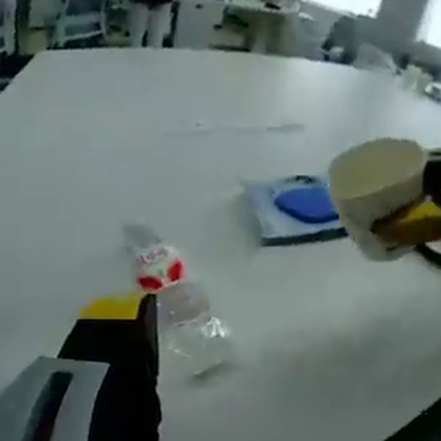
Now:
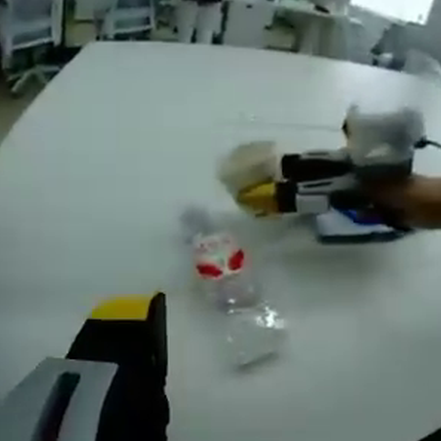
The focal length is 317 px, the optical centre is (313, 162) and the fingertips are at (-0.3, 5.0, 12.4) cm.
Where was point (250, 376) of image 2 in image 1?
[207, 386]
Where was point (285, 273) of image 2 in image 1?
[231, 281]
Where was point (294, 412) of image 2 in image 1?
[251, 420]
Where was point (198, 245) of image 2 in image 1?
[138, 258]
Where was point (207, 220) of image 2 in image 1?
[152, 232]
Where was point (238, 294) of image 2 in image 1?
[179, 305]
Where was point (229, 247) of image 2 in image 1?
[167, 258]
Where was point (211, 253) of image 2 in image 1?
[150, 265]
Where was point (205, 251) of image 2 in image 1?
[145, 264]
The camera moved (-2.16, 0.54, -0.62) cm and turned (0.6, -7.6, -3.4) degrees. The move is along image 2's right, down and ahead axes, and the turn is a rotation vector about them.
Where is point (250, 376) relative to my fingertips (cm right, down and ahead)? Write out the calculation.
Same point in image 1: (207, 386)
Lens distortion: too large to triangulate
Depth by eye ≈ 22.4 cm
Right of the camera ≈ -5.4 cm
Down from the camera ≈ 18.5 cm
Offset = (right, down, depth) - fingertips = (-5.4, 18.5, 22.4) - (-0.3, 5.0, 12.4) = (-5.1, 13.5, 10.0) cm
Between the fingers? no
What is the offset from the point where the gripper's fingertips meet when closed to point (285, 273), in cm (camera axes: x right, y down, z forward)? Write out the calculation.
Same point in image 1: (231, 281)
Lens distortion: too large to triangulate
Depth by eye ≈ 33.3 cm
Right of the camera ≈ -3.0 cm
Down from the camera ≈ 12.3 cm
Offset = (right, down, depth) - fingertips = (-3.0, 12.3, 33.3) - (-0.3, 5.0, 12.4) = (-2.7, 7.3, 20.9) cm
Between the fingers? no
